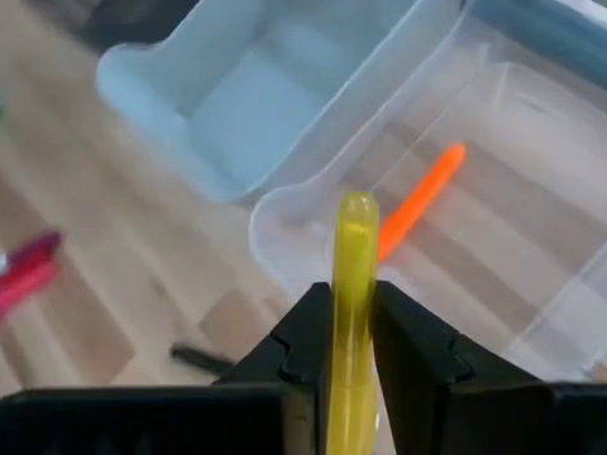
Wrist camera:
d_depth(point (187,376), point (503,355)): 54 mm
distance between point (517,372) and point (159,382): 263 mm
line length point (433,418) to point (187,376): 239 mm
